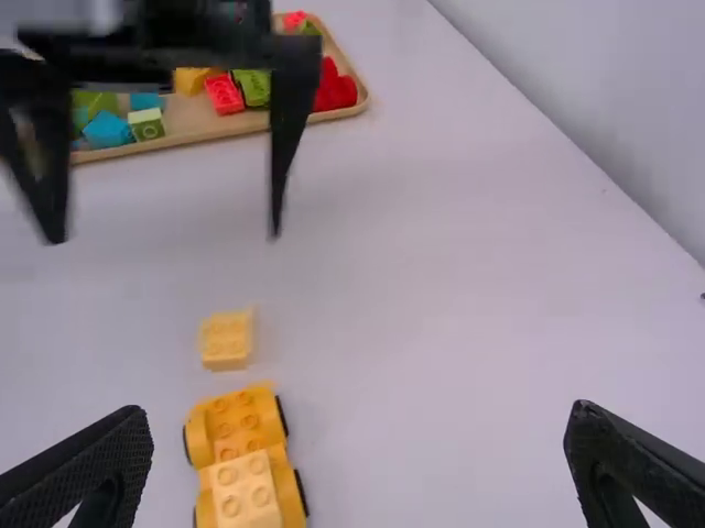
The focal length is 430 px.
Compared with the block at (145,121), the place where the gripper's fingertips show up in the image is lower.
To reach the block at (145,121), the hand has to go left.
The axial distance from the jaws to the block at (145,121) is 38.7 centimeters.
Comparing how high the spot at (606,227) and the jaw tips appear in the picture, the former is higher.
